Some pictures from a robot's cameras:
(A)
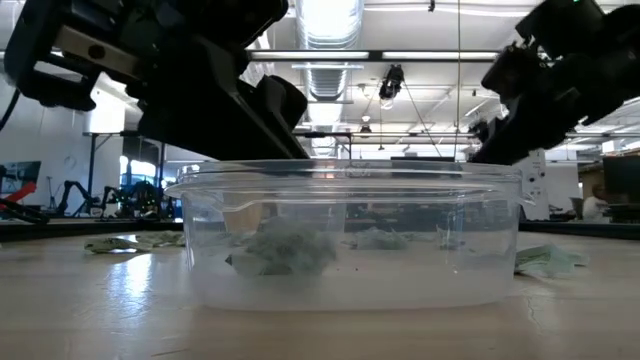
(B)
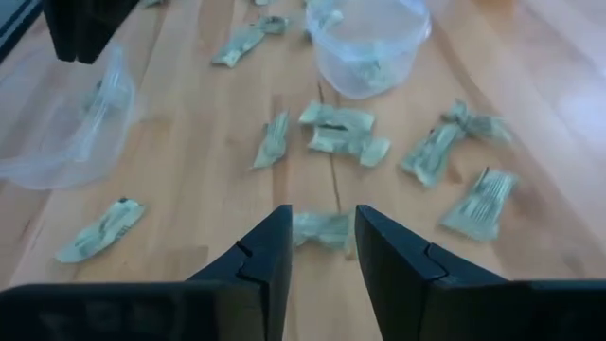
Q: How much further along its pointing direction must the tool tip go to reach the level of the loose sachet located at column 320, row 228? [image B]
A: 7.5 cm
